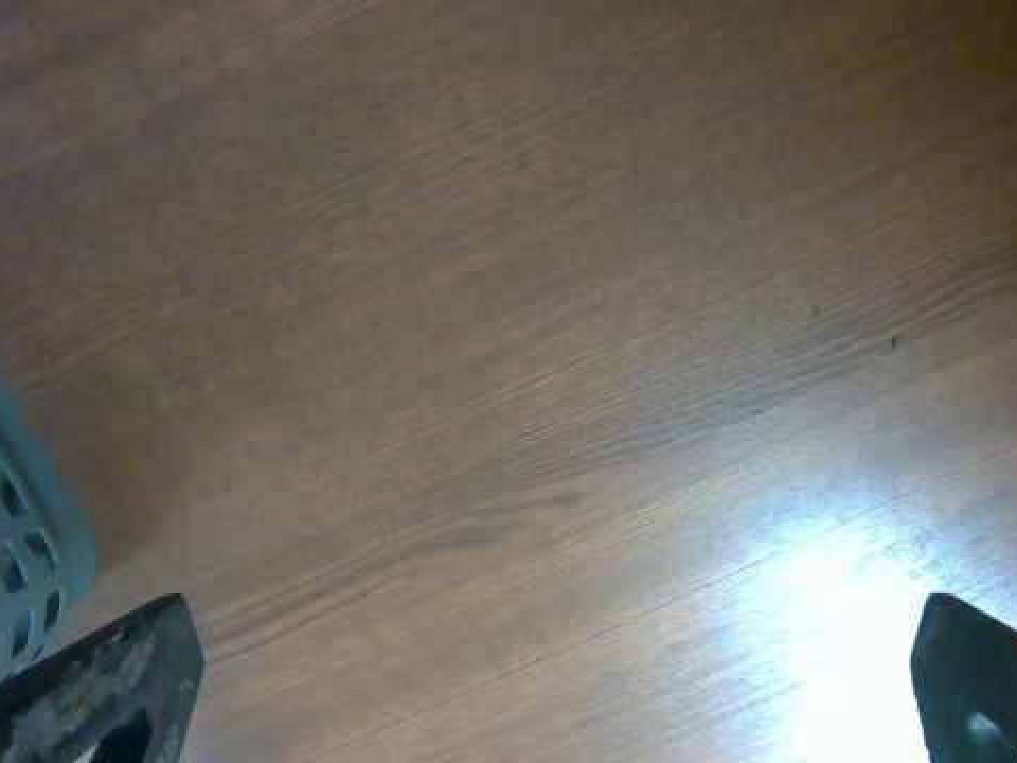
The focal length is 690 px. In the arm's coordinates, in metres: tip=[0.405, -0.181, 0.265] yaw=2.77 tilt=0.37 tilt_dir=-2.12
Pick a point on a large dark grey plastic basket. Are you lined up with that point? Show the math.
Large dark grey plastic basket: at (26, 554)
Going straight down, the gripper lands at: (532, 412)
Gap right in the image ≈ -0.227 m
Gap up in the image ≈ -0.057 m
Image right, in the arm's axes = (cos(yaw), sin(yaw)) = (cos(2.77), sin(2.77)) = (-0.932, 0.363)
Image up, in the arm's axes = (-sin(yaw), cos(yaw)) = (-0.363, -0.932)
Move = gap right × image right + gap up × image up = -0.227 × (-0.932, 0.363) + (-0.057) × (-0.363, -0.932) = (0.232, -0.029) m
New position = tip + move = (0.405, -0.181) + (0.232, -0.029) = (0.637, -0.210) m
Distance to move = √(0.232² + (-0.029)²) = 0.234 m
Lined up (within 0.02 m)? 0.234 ≥ 0.02, so no
